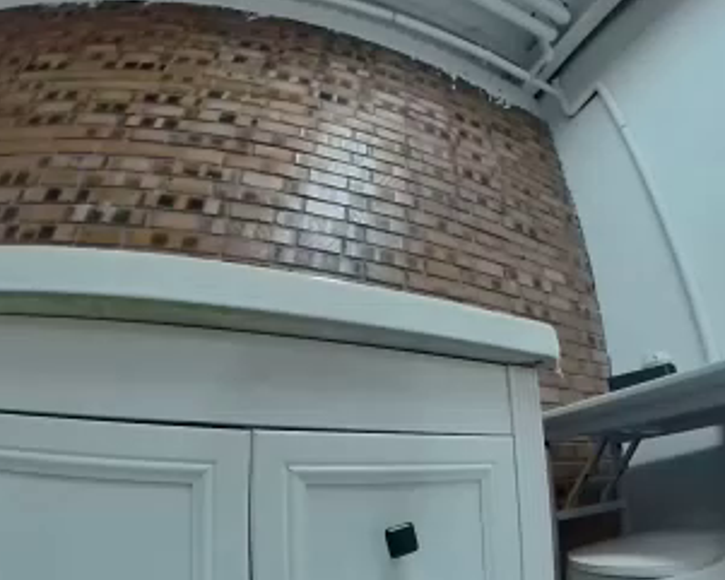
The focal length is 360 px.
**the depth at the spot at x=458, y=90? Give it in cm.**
About 152.9 cm from the camera.

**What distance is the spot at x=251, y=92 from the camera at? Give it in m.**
Looks like 1.133 m.

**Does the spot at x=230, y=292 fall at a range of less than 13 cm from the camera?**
No

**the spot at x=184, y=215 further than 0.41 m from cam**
Yes

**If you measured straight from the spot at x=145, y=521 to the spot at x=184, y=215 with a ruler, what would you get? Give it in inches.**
Roughly 29.2 in.

